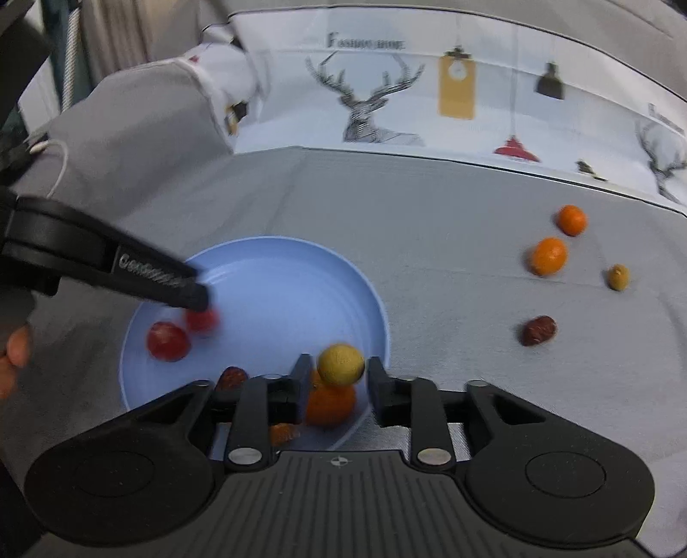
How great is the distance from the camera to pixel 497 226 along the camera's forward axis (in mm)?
314

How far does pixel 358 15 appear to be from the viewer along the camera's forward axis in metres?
0.390

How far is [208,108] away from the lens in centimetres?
37.4

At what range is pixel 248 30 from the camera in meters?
0.404

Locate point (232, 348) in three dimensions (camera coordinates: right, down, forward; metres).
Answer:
(-0.081, 0.045, 0.227)

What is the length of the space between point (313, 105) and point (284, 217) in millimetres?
268

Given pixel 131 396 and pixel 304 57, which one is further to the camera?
pixel 304 57

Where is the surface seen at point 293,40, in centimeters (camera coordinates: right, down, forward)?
(-7.9, -41.4, 41.7)

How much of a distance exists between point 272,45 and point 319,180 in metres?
0.291

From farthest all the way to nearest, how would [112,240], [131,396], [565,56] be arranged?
[565,56] → [131,396] → [112,240]

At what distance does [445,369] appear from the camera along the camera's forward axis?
0.216 meters

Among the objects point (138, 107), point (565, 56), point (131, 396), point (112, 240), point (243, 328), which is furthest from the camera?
point (565, 56)

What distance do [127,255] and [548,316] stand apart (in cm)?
27.9

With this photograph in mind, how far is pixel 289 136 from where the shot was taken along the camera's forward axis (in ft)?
1.525

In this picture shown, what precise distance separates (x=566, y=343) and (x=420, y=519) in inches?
9.85

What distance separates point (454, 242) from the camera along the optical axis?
0.300 m

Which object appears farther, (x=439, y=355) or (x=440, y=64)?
(x=440, y=64)

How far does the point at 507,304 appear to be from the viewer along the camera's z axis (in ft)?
0.816

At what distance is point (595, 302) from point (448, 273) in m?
0.159

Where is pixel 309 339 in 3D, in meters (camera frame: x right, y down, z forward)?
(-0.022, 0.037, 0.228)

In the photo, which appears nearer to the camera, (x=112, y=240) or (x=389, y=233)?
(x=112, y=240)

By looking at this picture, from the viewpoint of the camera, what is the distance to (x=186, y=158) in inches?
14.21

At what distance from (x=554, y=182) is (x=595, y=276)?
0.605ft
